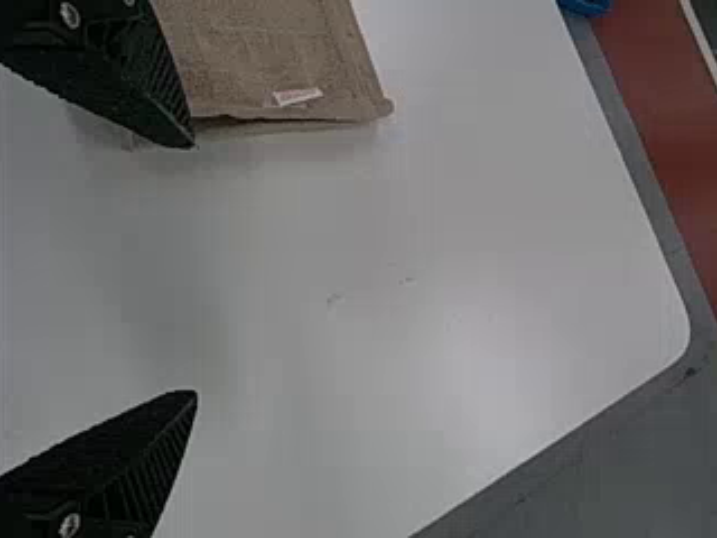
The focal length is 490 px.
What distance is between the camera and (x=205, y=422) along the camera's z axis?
0.24 m

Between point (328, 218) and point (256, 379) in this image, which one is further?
point (328, 218)

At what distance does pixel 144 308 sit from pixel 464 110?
0.858 feet

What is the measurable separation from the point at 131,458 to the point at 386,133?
0.26m

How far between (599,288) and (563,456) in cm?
118.9

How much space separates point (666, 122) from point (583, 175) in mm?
2086

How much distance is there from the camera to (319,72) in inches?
12.07

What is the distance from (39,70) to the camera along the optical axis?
0.454ft

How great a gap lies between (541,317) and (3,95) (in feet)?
1.11

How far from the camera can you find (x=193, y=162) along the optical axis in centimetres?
26.8

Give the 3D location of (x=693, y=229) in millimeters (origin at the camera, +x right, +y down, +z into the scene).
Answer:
(1393, -163, 1924)

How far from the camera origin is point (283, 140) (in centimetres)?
29.4

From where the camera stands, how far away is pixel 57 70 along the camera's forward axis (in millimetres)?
139

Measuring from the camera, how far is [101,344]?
229mm

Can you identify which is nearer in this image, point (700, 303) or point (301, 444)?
point (301, 444)

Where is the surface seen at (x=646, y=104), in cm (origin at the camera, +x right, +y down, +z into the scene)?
(123.8, -70.8, 199.9)

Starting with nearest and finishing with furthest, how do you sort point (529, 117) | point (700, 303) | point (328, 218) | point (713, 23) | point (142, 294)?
1. point (142, 294)
2. point (328, 218)
3. point (529, 117)
4. point (700, 303)
5. point (713, 23)

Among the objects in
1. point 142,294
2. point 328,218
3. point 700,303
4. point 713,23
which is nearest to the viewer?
point 142,294

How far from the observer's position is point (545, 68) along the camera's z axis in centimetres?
41.9

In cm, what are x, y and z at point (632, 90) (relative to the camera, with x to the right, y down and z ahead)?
(116.4, -75.6, 197.7)

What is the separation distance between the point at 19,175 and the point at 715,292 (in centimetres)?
232.7

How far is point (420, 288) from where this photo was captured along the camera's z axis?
12.13 inches
